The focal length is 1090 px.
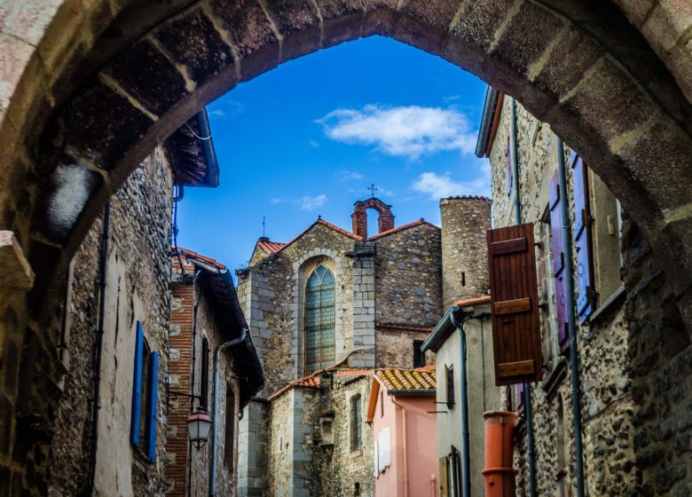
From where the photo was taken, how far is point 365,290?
36.9 meters

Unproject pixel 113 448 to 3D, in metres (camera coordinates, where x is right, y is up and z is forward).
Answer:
(-2.05, -1.76, 9.61)

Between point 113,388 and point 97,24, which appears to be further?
point 113,388

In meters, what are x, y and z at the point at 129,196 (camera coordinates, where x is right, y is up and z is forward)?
(-2.11, 0.51, 10.67)

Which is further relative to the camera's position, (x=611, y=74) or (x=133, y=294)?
(x=133, y=294)

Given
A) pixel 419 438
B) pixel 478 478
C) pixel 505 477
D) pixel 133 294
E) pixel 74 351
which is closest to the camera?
pixel 74 351

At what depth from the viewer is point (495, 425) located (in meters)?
13.7

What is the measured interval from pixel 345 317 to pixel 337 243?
279 cm

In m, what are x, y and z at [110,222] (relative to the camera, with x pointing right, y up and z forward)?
(-2.08, 0.23, 9.64)

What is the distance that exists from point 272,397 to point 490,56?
103 ft

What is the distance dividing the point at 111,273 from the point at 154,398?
254 cm

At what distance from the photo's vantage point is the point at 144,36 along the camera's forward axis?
16.4ft

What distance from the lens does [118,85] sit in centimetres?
493

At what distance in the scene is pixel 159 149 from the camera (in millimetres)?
12320

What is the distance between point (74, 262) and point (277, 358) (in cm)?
2977

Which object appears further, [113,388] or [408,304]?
[408,304]

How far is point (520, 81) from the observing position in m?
5.34

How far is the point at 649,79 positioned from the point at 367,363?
30.9m

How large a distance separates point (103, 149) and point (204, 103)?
61 centimetres

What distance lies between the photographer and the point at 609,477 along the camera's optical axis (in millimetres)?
8555

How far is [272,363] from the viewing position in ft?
123

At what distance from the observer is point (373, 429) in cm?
2859

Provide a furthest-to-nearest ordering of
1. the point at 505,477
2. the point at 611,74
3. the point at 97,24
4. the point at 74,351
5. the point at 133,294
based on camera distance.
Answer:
the point at 505,477 > the point at 133,294 > the point at 74,351 > the point at 611,74 > the point at 97,24
